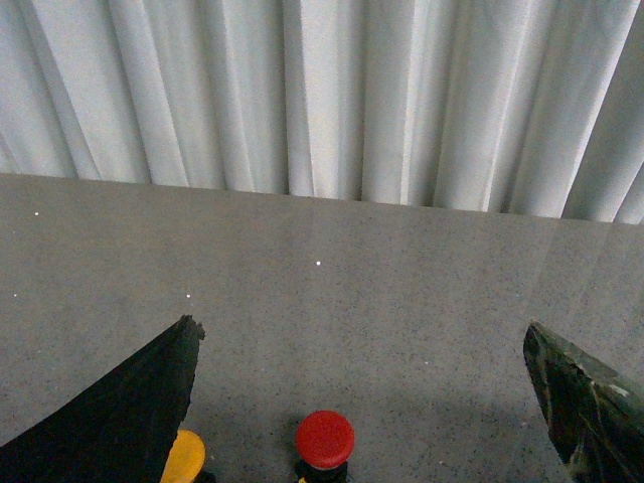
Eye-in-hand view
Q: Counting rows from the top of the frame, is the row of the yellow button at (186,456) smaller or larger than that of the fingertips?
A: larger
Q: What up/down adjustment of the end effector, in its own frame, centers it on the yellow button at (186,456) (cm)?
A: down: 16.5
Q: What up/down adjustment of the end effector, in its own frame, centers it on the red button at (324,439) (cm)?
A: down: 16.0
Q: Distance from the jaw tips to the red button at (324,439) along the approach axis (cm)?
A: 7.9
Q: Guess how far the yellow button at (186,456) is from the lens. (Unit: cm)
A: 24.6
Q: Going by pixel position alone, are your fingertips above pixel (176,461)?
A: yes
